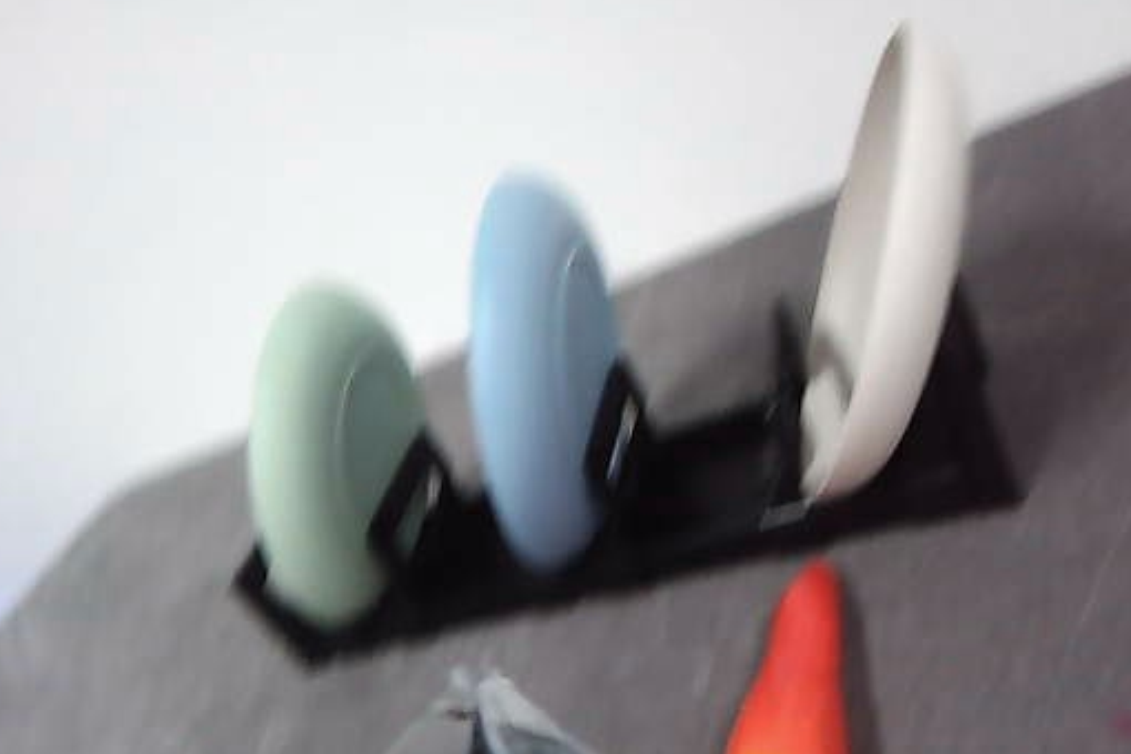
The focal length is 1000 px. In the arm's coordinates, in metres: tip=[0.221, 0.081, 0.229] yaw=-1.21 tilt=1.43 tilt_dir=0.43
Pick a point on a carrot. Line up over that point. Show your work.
Carrot: pixel (795, 706)
Where the gripper would land: below the picture
Error right in the picture ≈ 0.033 m
Error up in the picture ≈ 0.168 m
Picture right, in the arm's axes = (cos(yaw), sin(yaw)) = (cos(-1.21), sin(-1.21)) = (0.353, -0.936)
Picture up, in the arm's axes = (-sin(yaw), cos(yaw)) = (0.936, 0.353)
Move = error right × picture right + error up × picture up = 0.033 × (0.353, -0.936) + 0.168 × (0.936, 0.353) = (0.169, 0.028) m
Target = tip + move = (0.221, 0.081) + (0.169, 0.028) = (0.390, 0.109) m
Length of the move = √(0.169² + 0.028²) = 0.171 m
Already lined up (within 0.02 m)? 0.171 ≥ 0.02, so no
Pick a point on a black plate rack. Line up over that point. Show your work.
Black plate rack: pixel (684, 504)
Where the gripper would land: below the picture
Error right in the picture ≈ 0.019 m
Error up in the picture ≈ 0.353 m
Picture right, in the arm's axes = (cos(yaw), sin(yaw)) = (cos(-1.21), sin(-1.21)) = (0.353, -0.936)
Picture up, in the arm's axes = (-sin(yaw), cos(yaw)) = (0.936, 0.353)
Move = error right × picture right + error up × picture up = 0.019 × (0.353, -0.936) + 0.353 × (0.936, 0.353) = (0.337, 0.107) m
Target = tip + move = (0.221, 0.081) + (0.337, 0.107) = (0.558, 0.188) m
Length of the move = √(0.337² + 0.107²) = 0.354 m
Already lined up (within 0.02 m)? 0.354 ≥ 0.02, so no
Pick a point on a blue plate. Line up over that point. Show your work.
Blue plate: pixel (546, 358)
Where the gripper would land: below the picture
Error right in the picture ≈ -0.005 m
Error up in the picture ≈ 0.300 m
Picture right, in the arm's axes = (cos(yaw), sin(yaw)) = (cos(-1.21), sin(-1.21)) = (0.353, -0.936)
Picture up, in the arm's axes = (-sin(yaw), cos(yaw)) = (0.936, 0.353)
Move = error right × picture right + error up × picture up = -0.005 × (0.353, -0.936) + 0.300 × (0.936, 0.353) = (0.279, 0.111) m
Target = tip + move = (0.221, 0.081) + (0.279, 0.111) = (0.500, 0.192) m
Length of the move = √(0.279² + 0.111²) = 0.300 m
Already lined up (within 0.02 m)? 0.300 ≥ 0.02, so no
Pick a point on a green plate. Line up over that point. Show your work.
Green plate: pixel (327, 442)
Where the gripper would land: below the picture
Error right in the picture ≈ -0.119 m
Error up in the picture ≈ 0.325 m
Picture right, in the arm's axes = (cos(yaw), sin(yaw)) = (cos(-1.21), sin(-1.21)) = (0.353, -0.936)
Picture up, in the arm's axes = (-sin(yaw), cos(yaw)) = (0.936, 0.353)
Move = error right × picture right + error up × picture up = -0.119 × (0.353, -0.936) + 0.325 × (0.936, 0.353) = (0.262, 0.226) m
Target = tip + move = (0.221, 0.081) + (0.262, 0.226) = (0.483, 0.307) m
Length of the move = √(0.262² + 0.226²) = 0.346 m
Already lined up (within 0.02 m)? 0.346 ≥ 0.02, so no
